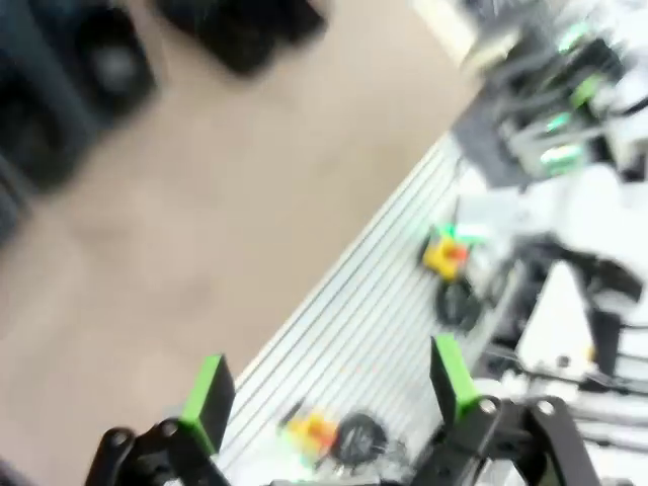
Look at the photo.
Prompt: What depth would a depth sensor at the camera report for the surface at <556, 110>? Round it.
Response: Estimated at 86 in.

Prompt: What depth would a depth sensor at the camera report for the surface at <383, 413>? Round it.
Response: Estimated at 31 in.

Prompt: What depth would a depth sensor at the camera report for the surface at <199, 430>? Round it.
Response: Estimated at 4 in.

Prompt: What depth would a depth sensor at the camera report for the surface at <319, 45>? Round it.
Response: Estimated at 22 in.

